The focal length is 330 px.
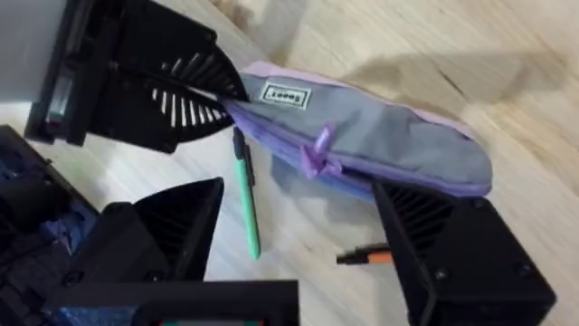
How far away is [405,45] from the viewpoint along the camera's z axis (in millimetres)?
285

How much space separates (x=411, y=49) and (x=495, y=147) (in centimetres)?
11.1

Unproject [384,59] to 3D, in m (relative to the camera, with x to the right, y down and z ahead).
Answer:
(0.080, -0.087, 0.292)

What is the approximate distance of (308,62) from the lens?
30.9cm

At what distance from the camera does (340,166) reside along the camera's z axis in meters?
0.21

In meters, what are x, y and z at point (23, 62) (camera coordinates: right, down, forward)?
(-0.124, -0.044, 0.152)

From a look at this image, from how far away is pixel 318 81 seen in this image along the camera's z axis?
27.6cm

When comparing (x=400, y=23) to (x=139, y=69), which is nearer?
(x=139, y=69)

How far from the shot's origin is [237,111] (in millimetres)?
242

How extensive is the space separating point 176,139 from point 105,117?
0.145 feet

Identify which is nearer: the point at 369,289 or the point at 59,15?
the point at 59,15

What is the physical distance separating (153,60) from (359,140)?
5.49 inches

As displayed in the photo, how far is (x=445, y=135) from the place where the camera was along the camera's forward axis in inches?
9.58

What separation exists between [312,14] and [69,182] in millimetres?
361

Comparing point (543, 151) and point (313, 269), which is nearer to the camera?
point (543, 151)

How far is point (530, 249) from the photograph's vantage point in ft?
0.97

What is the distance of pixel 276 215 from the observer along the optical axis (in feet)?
1.16

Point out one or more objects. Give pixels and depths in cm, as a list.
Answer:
- bag (389, 136): 22.9 cm
